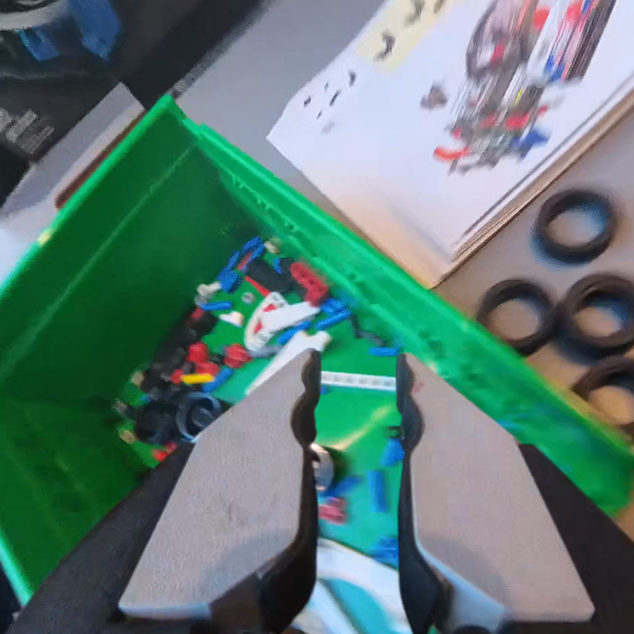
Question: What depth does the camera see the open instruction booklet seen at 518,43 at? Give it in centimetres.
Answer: 30.5 centimeters

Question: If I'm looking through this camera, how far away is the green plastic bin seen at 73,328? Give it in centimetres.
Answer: 29.6 centimeters

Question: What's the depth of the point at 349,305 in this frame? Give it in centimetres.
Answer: 27.8 centimeters

